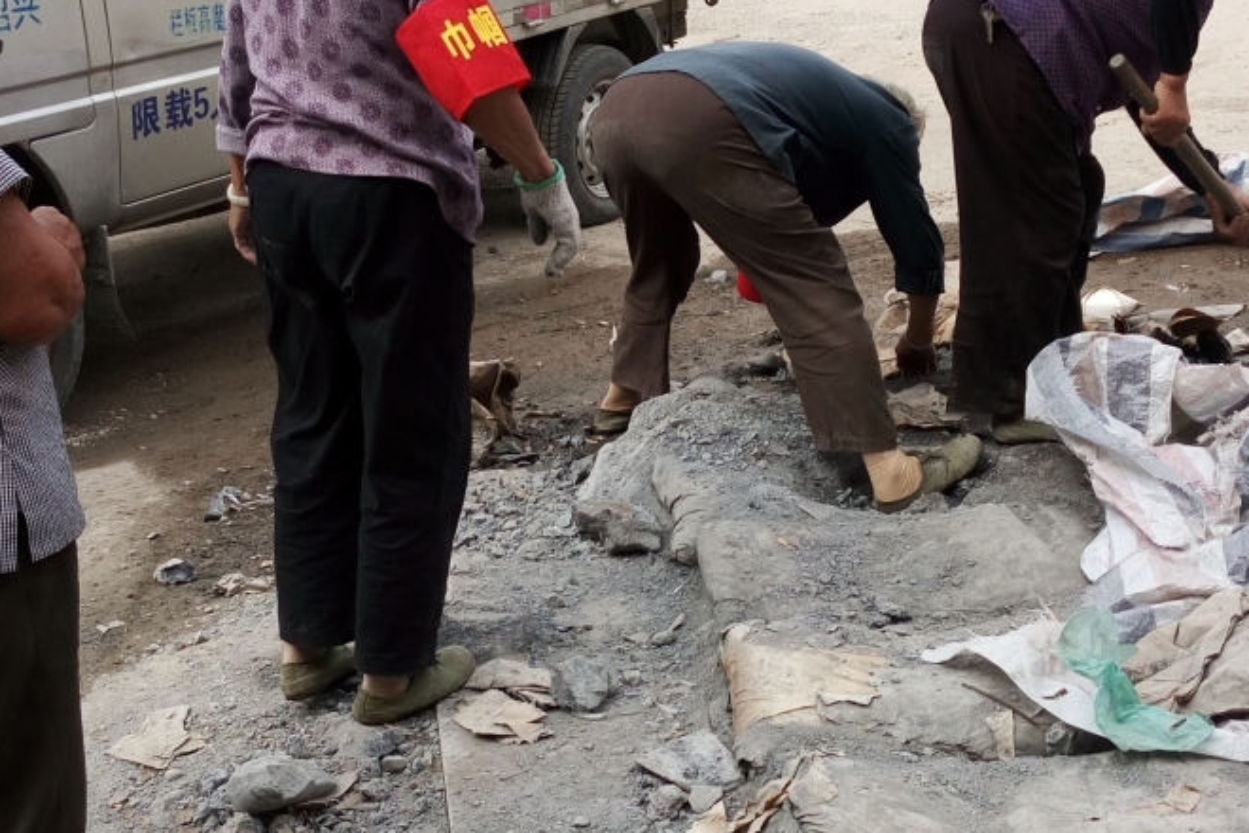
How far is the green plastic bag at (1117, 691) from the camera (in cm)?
348.2
